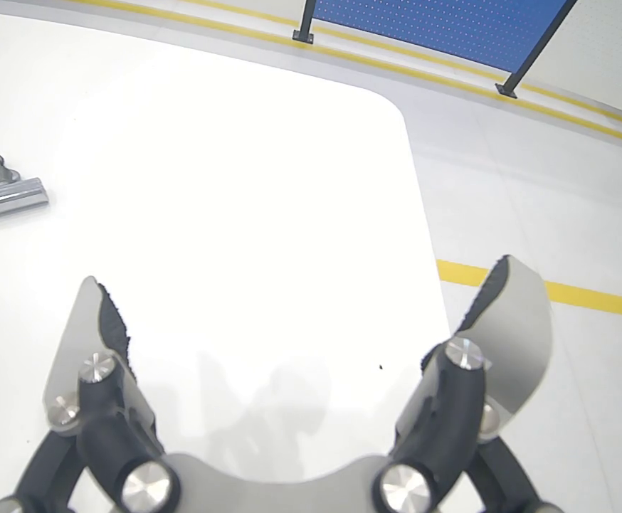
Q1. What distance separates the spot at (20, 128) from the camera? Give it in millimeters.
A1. 265

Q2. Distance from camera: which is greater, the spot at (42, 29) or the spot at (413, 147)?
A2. spot at (413, 147)

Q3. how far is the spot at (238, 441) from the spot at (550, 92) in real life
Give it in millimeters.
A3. 3292

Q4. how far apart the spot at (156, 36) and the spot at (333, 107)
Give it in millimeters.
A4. 2183

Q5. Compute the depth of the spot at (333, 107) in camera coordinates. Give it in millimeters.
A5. 379

